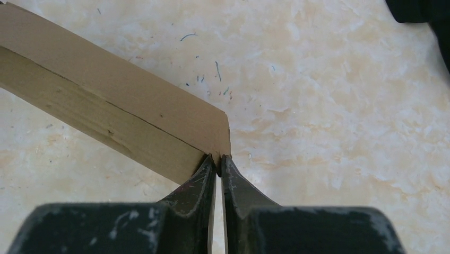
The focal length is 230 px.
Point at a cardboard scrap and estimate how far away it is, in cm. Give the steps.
Pixel: (124, 106)
Endpoints: (86, 133), (125, 60)
Apparent size = √((125 - 86)² + (133 - 60)²) = 83 px
Actual size ≈ 5.7 cm
Distance from the camera = focal length × actual size / apparent size = 230 × 5.7 / 83 = 15.8 cm
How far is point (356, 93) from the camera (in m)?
0.28
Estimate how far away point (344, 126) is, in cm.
27.3
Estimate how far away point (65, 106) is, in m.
0.15
